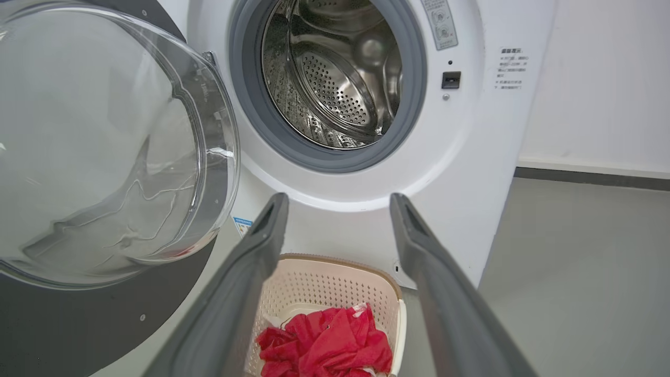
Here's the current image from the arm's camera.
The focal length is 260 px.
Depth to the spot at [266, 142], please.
21.0 inches.
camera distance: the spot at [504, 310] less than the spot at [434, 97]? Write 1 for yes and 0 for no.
0
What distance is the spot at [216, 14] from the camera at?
16.6 inches.
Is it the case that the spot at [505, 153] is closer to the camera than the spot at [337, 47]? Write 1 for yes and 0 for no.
1
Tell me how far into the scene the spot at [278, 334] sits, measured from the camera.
20.8 inches.
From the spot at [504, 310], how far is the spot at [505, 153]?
15.8 inches.
